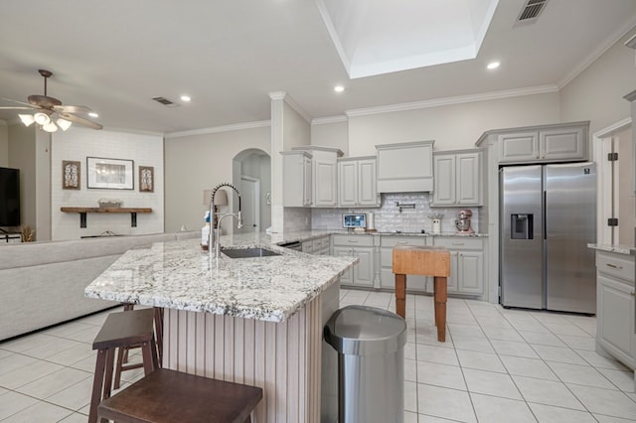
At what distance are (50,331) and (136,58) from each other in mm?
3170

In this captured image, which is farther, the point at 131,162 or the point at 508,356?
the point at 131,162

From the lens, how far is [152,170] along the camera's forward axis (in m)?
6.48

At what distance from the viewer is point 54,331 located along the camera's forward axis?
9.37 feet

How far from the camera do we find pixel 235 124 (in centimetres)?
599

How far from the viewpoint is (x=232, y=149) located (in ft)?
20.0

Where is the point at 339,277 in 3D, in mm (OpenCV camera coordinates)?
(108, 334, 1417)

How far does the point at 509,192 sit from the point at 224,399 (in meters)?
3.92

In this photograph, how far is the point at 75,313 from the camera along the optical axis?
3.04 metres

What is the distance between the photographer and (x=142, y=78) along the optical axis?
394cm

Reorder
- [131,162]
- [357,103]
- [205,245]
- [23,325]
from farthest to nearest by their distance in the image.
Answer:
[131,162], [357,103], [23,325], [205,245]

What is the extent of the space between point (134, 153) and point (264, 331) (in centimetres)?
684

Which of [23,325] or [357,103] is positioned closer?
[23,325]

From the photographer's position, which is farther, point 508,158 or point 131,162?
point 131,162

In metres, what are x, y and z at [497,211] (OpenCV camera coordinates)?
(2.38, 0.01, 3.73)

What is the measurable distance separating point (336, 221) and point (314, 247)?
131cm

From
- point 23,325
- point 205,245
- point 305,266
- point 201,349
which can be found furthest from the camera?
point 23,325

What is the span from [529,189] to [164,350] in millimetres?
4105

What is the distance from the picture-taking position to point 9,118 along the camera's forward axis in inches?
221

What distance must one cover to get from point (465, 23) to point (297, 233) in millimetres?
3440

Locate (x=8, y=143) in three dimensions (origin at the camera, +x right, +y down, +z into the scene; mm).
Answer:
(-6415, -1411, 5816)

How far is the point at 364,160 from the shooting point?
475 cm

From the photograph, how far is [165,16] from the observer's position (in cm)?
269
